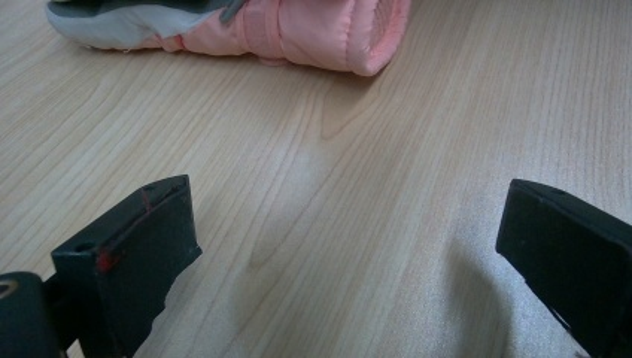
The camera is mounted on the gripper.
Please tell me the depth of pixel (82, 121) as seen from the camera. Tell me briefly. I'd say 16.0 centimeters.
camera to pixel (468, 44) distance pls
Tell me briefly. 15.6 centimeters, roughly.
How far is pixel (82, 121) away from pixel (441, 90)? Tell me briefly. roughly 17.3 centimeters
